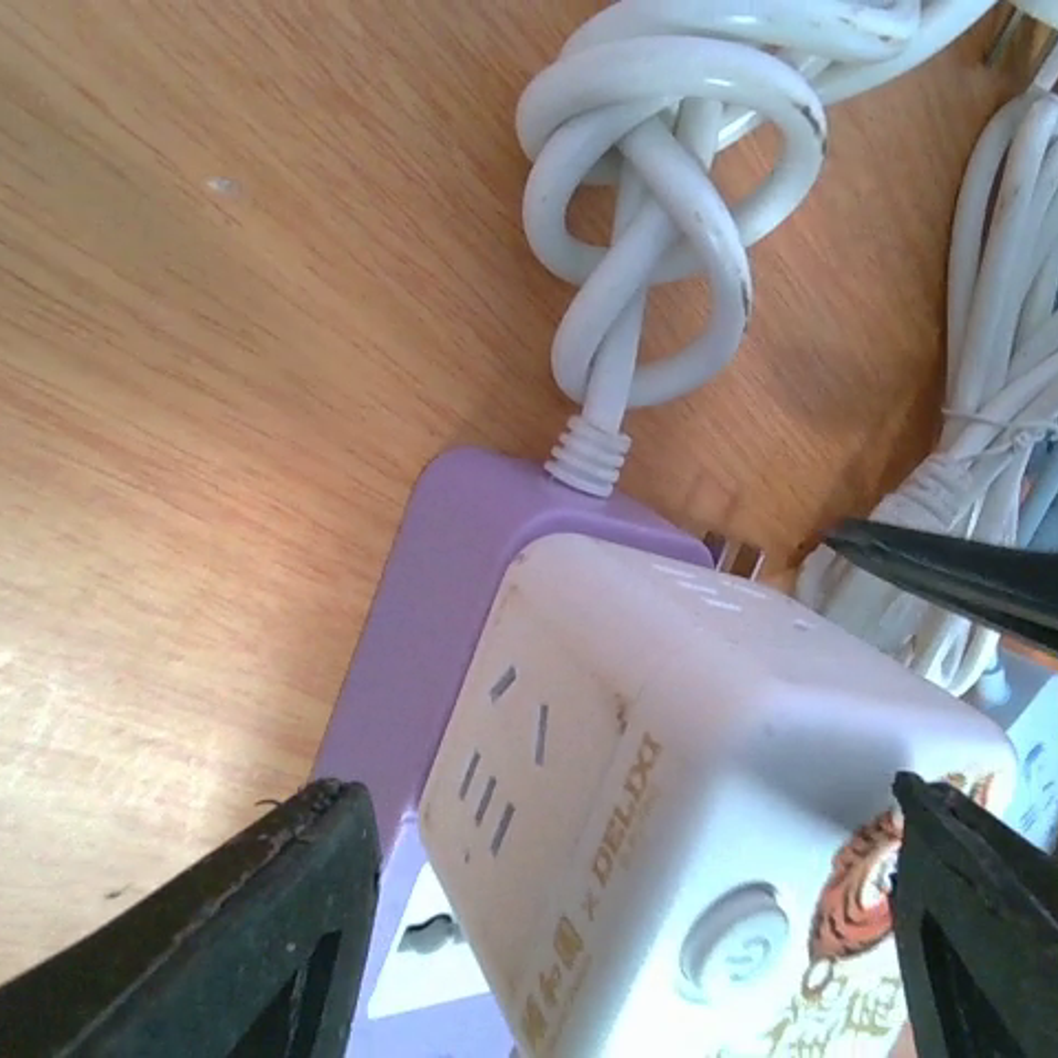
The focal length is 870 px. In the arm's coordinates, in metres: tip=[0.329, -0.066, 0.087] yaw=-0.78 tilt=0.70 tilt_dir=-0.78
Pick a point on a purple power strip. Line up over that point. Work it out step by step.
Purple power strip: pixel (483, 505)
Where the gripper would land: (631, 828)
Error right in the image ≈ 0.015 m (as if seen from straight overhead; perspective puts the point's pixel left of the landing spot)
Error up in the image ≈ 0.015 m
Image right, in the arm's axes = (cos(yaw), sin(yaw)) = (cos(-0.78), sin(-0.78)) = (0.711, -0.703)
Image up, in the arm's axes = (-sin(yaw), cos(yaw)) = (0.703, 0.711)
Move = error right × image right + error up × image up = 0.015 × (0.711, -0.703) + 0.015 × (0.703, 0.711) = (0.021, 0.000) m
Goal = tip + move = (0.329, -0.066) + (0.021, 0.000) = (0.350, -0.066) m
Length of the move = √(0.021² + 0.000²) = 0.021 m
Already lined up (within 0.02 m)? 0.021 ≥ 0.02, so no
